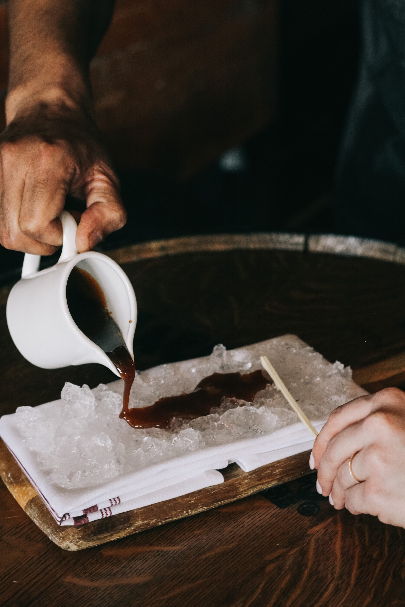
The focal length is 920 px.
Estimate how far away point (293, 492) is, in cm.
61.9
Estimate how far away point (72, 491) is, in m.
0.59
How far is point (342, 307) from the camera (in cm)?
85.1
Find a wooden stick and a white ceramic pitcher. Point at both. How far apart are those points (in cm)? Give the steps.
Wooden stick: at (286, 393), depth ~ 65.5 cm
White ceramic pitcher: at (53, 312), depth ~ 62.6 cm
Offset in the image plane ~ 17.1 cm
Depth offset = 65.5 - 62.6 = 2.9 cm
Total distance = sqrt(offset in the image plane**2 + depth offset**2) = sqrt(17.1**2 + 2.9**2) = 17.3 cm
